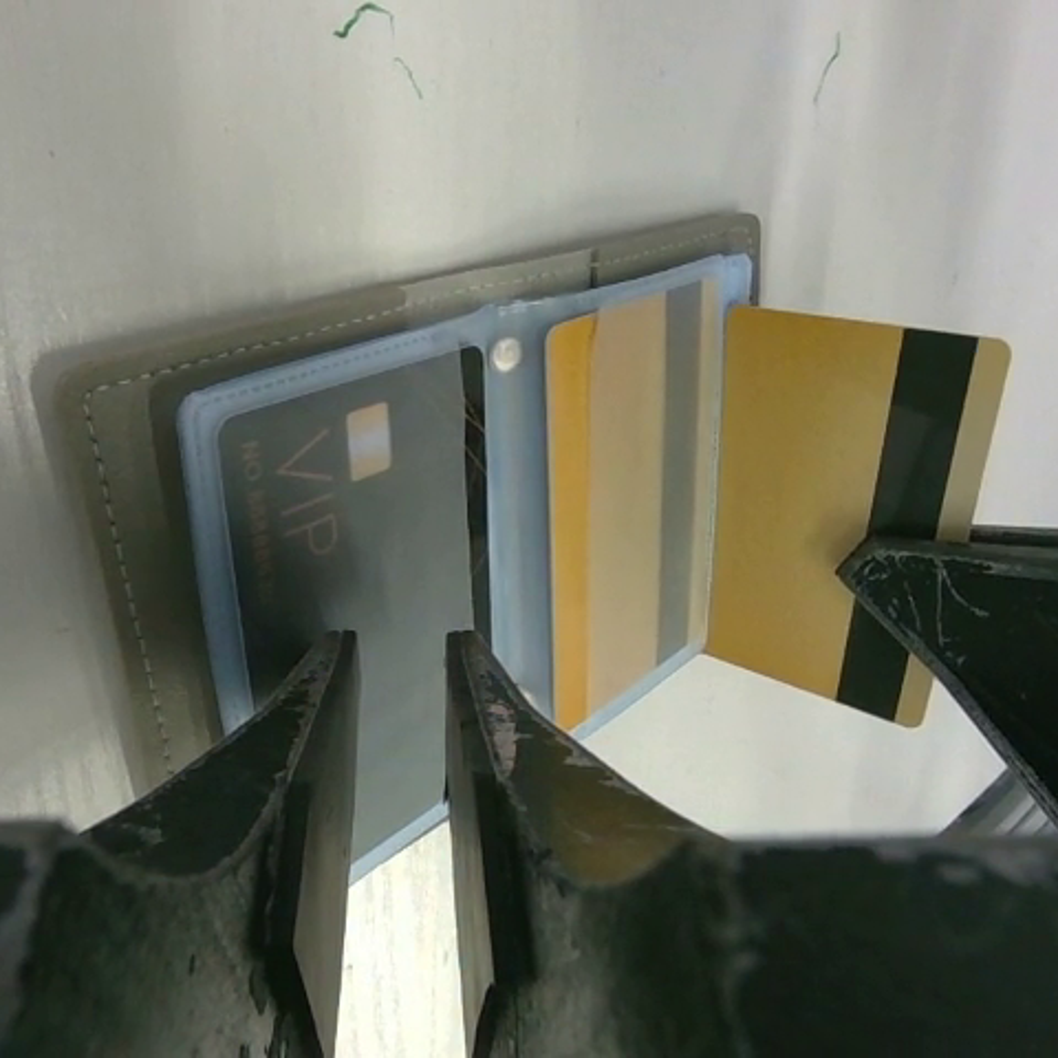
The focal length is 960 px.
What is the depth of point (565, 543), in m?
0.183
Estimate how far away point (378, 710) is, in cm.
16.6
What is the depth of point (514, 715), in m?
0.105
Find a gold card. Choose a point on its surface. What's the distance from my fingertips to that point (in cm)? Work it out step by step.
Where the fingertips would meet: at (399, 651), depth ≈ 14.9 cm
Gold card: at (860, 406), depth ≈ 18.9 cm
Forward = object depth − fingertip depth = 18.9 − 14.9 = 4.0 cm
Right of the fingertips ≈ 9.1 cm
Down from the fingertips ≈ -4.4 cm
Straight-line distance = √(forward² + right² + down²) = √(4.0² + 9.1² + (-4.4)²) = 10.9 cm
